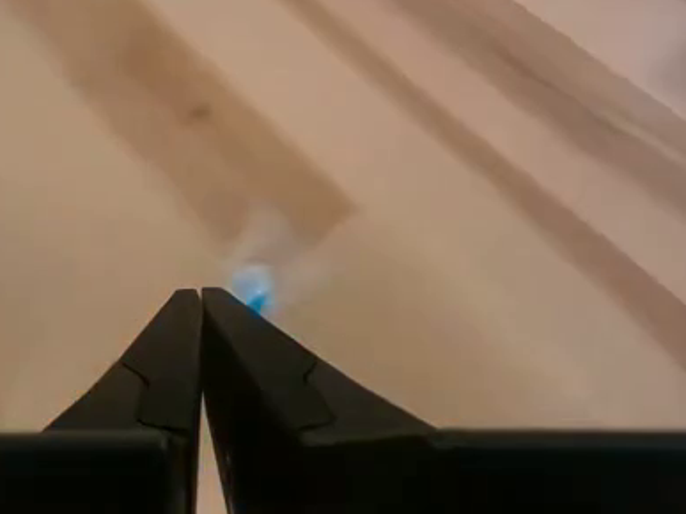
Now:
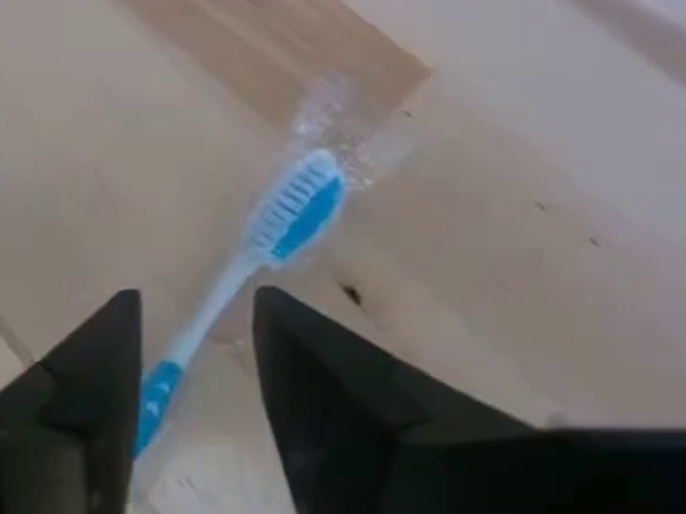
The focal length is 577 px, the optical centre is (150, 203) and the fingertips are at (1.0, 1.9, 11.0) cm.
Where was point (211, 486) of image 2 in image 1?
out of view
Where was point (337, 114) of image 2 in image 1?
[274, 235]
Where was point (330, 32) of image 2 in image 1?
[277, 167]
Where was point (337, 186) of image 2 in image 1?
[266, 297]
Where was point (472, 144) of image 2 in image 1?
[382, 275]
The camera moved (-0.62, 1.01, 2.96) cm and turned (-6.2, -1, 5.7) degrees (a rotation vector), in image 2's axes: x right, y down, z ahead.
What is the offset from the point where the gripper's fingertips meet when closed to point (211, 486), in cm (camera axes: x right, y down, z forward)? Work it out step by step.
In image 1: out of view, so can't triangulate
Estimated depth ≈ 14.4 cm
Right of the camera = (x - centre x) * depth / focal length = (211 - 150) * 14.4 / 577 = 1.5 cm
Down from the camera = (y - centre y) * depth / focal length = (486 - 203) * 14.4 / 577 = 7.1 cm
From the fingertips = (right, down, depth) - fingertips = (1.5, 7.1, 14.4) - (1.0, 1.9, 11.0) = (0.5, 5.2, 3.4) cm
Between the fingers? no
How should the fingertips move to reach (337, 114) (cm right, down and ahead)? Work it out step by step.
In image 1: (274, 235)
Lens distortion: small
Corrected for the turn = (274, 235) rotated by (6.2, 1, -5.7) degrees = (284, 160)
Parallax in x = 284 - 337 = -53 px
Pixels from centre = 284 - 150 = 134 px
Depth = (focal length * move right - pixels from centre * move ahead) / parallax = (577 * (-0.62) - 134 * 2.96) / (-53) = (-357.74 - 396.64) / (-53) = -754.38 / (-53) = 14.2 cm
Right of the camera = (x - centre x) * depth / focal length = (337 - 150) * 14.2 / 577 = 4.6 cm
Down from the camera = (y - centre y) * depth / focal length = (114 - 203) * 14.2 / 577 = -2.2 cm
From the fingertips = (right, down, depth) - fingertips = (4.6, -2.2, 14.2) - (1.0, 1.9, 11.0) = (3.6, -4.1, 3.2) cm
Between the fingers? no
